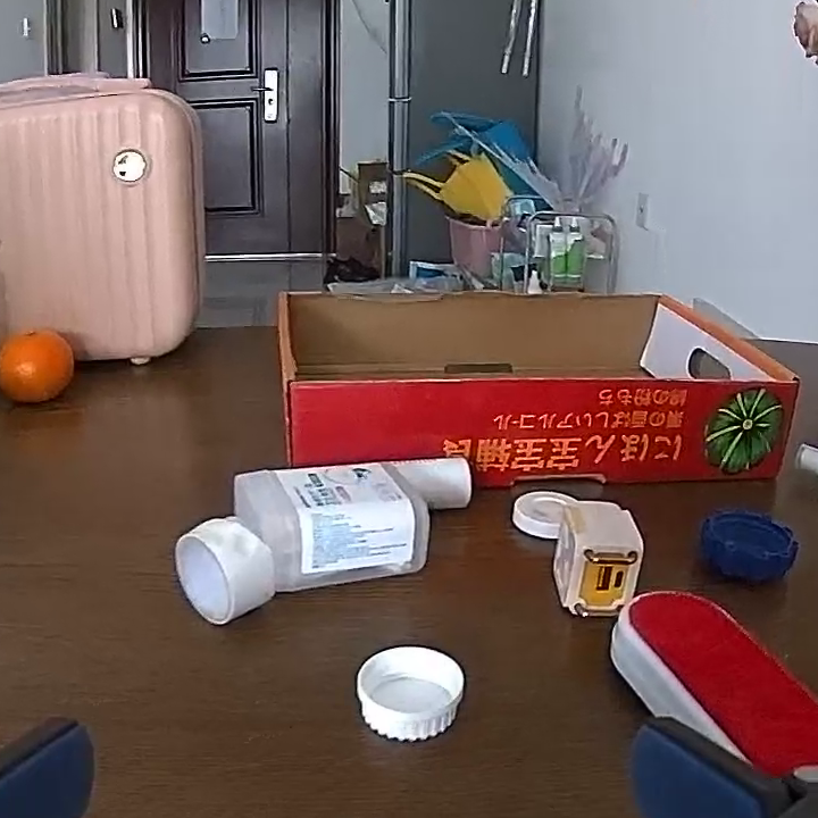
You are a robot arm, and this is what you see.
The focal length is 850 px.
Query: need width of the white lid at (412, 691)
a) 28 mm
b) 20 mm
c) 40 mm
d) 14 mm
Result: c
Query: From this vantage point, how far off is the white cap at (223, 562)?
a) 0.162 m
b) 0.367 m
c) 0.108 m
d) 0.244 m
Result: b
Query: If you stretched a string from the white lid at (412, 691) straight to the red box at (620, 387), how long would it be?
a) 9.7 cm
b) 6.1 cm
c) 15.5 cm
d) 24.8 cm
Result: d
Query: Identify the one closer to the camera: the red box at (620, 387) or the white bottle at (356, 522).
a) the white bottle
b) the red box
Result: a
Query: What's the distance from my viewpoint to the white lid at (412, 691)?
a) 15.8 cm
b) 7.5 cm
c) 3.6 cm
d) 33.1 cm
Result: d
